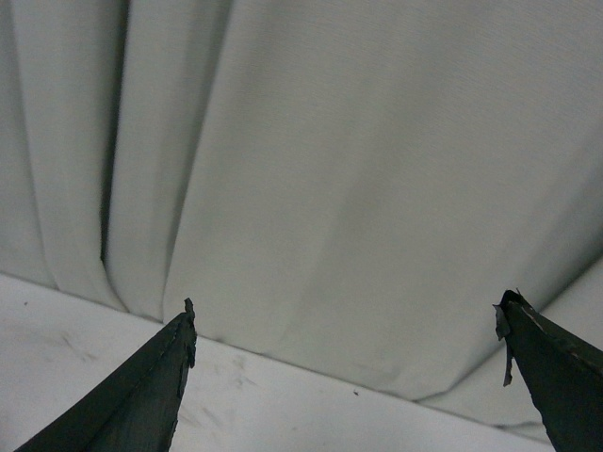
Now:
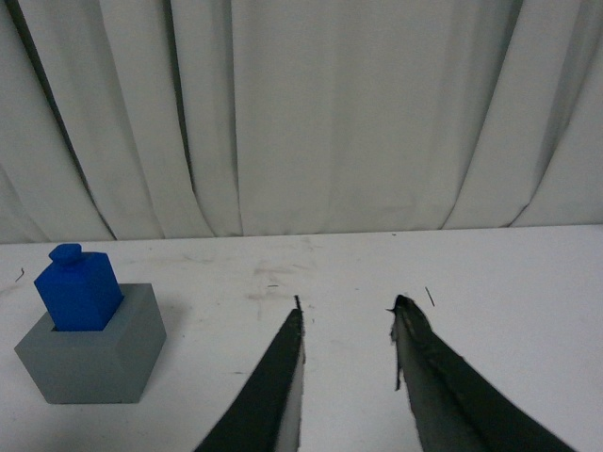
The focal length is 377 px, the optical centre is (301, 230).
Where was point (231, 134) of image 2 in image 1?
[174, 211]
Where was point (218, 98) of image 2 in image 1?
[166, 161]
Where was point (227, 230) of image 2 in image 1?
[143, 310]
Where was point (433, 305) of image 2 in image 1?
out of view
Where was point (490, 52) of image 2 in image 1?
[578, 241]
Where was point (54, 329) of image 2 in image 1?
out of view
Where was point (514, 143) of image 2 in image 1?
hidden
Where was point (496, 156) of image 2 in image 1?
hidden
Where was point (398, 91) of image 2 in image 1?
[430, 245]
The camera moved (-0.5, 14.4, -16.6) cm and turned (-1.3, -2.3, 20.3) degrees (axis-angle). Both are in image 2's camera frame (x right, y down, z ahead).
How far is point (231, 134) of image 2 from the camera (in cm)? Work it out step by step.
Match in image 1: (174, 211)
Lens distortion: small
Without the rotation = (174, 211) rotated by (1.3, 2.3, -20.3) degrees = (190, 245)
Disparity in y = 245 - 134 = 111 px
Pixels from centre = 245 - 230 = 15 px
Depth = (focal length * move down - pixels from centre * move ahead) / disparity = (377 * 14.4 - 15 * (-16.6)) / 111 = (5428.8 - (-249)) / 111 = 5677.8 / 111 = 51.2 cm
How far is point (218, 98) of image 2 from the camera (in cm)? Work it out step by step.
Match in image 1: (166, 161)
Lens distortion: small
Without the rotation = (166, 161) rotated by (1.3, 2.3, -20.3) degrees = (165, 201)
Disparity in y = 201 - 98 = 103 px
Pixels from centre = 201 - 230 = -29 px
Depth = (focal length * move down - pixels from centre * move ahead) / disparity = (377 * 14.4 - (-29) * (-16.6)) / 103 = (5428.8 - 481.4) / 103 = 4947.4 / 103 = 48.0 cm
